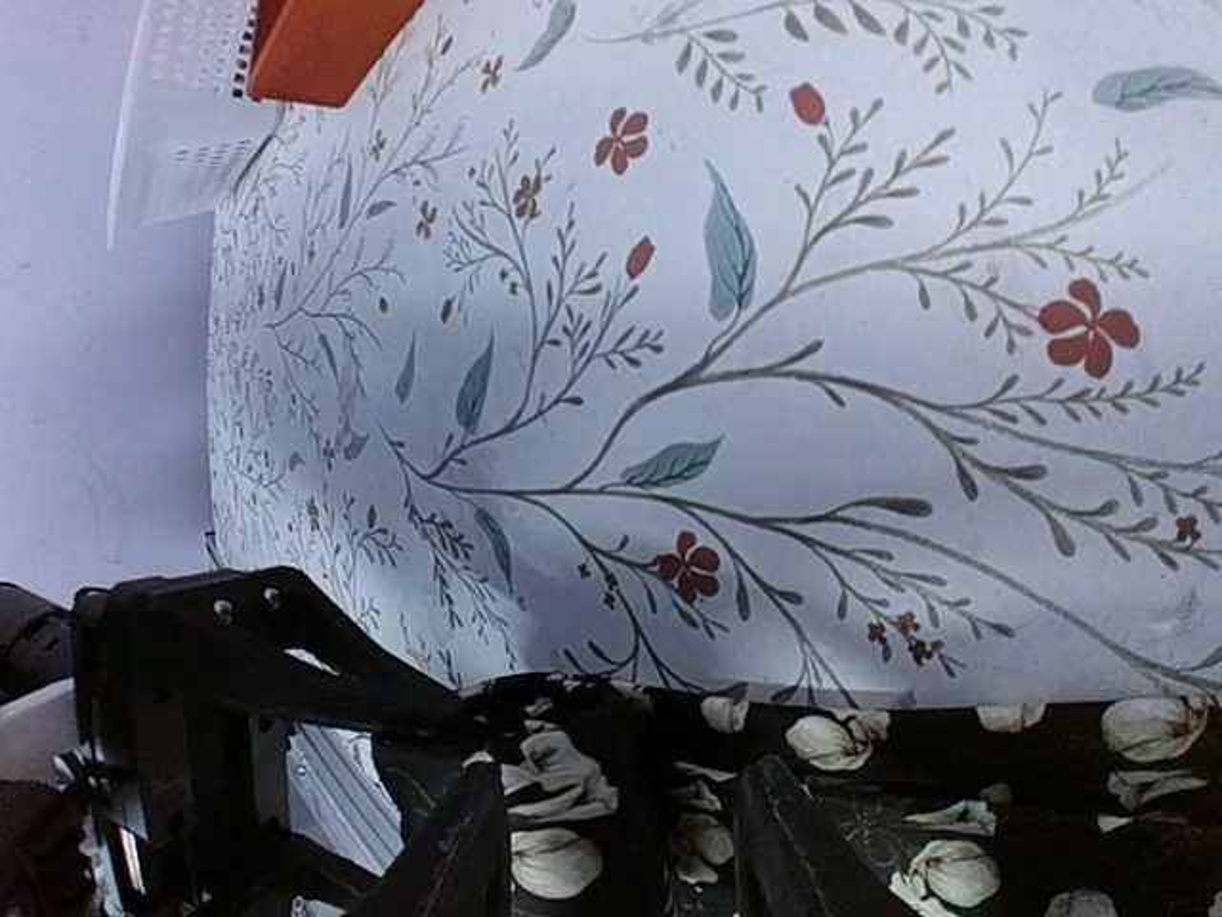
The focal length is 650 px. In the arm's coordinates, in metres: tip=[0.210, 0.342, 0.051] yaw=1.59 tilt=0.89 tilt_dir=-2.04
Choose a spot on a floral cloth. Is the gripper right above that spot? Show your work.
Floral cloth: at (1075, 810)
Going straight down, the gripper lands at: (759, 712)
Offset right in the image ≈ 0.063 m
Offset up in the image ≈ -0.003 m
Image right, in the arm's axes = (cos(yaw), sin(yaw)) = (cos(1.59), sin(1.59)) = (-0.019, 1.000)
Image up, in the arm's axes = (-sin(yaw), cos(yaw)) = (-1.000, -0.019)
Move = offset right * image right + offset up * image up = 0.063 * (-0.019, 1.000) + (-0.003) * (-1.000, -0.019) = (0.002, 0.063) m
New position = tip + move = (0.210, 0.342) + (0.002, 0.063) = (0.212, 0.405) m
Length of the move = sqrt(0.002^2 + 0.063^2) = 0.063 m
Lined up (within 0.02 m)? 0.063 >= 0.02, so no
